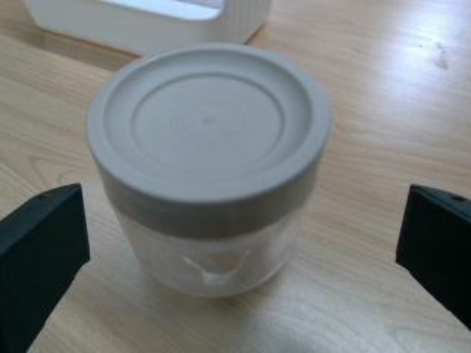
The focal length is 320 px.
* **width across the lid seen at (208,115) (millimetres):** 70
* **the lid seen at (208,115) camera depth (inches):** 4.4
